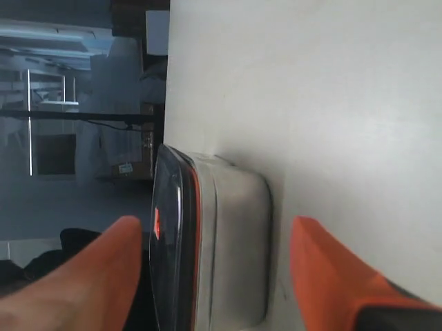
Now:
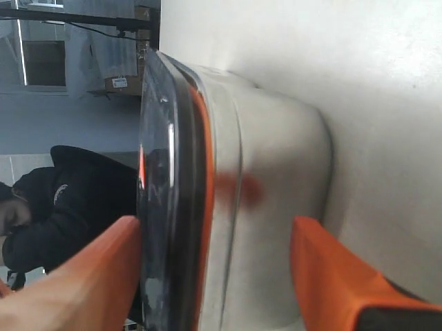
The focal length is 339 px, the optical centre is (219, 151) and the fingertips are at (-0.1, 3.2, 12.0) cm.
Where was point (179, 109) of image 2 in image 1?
[183, 180]
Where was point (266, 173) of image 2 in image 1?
[231, 213]
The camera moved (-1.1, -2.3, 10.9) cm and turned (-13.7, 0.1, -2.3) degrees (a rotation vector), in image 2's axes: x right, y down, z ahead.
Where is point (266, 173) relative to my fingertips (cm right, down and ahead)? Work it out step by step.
Same point in image 1: (231, 213)
Lens distortion: small
Corrected for the turn = (231, 213) rotated by (13.7, -0.1, 2.3) degrees = (229, 132)
Shift in y = 132 - 173 = -41 px
Pixels from centre = 132 - 151 = -19 px
Depth = (focal length * move down - pixels from centre * move ahead) / shift = (339 * (-2.3) - (-19) * 10.9) / (-41) = (-779.7 - (-207.1)) / (-41) = -572.6 / (-41) = 14.0 cm
Right of the camera = (x - centre x) * depth / focal length = (266 - 219) * 14.0 / 339 = 1.9 cm
Down from the camera = (y - centre y) * depth / focal length = (173 - 151) * 14.0 / 339 = 0.9 cm
Offset = (right, down, depth) - fingertips = (1.9, 0.9, 14.0) - (-0.1, 3.2, 12.0) = (2.0, -2.3, 2.0) cm
Between the fingers? no
